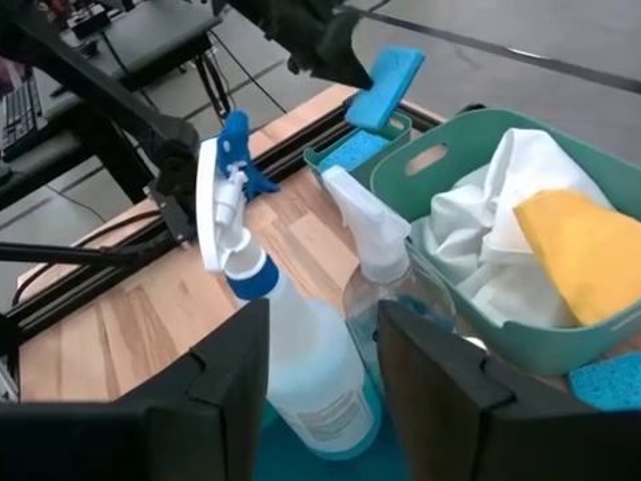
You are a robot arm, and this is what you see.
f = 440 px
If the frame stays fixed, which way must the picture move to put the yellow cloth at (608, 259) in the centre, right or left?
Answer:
left
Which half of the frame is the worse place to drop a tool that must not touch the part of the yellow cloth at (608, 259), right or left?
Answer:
right
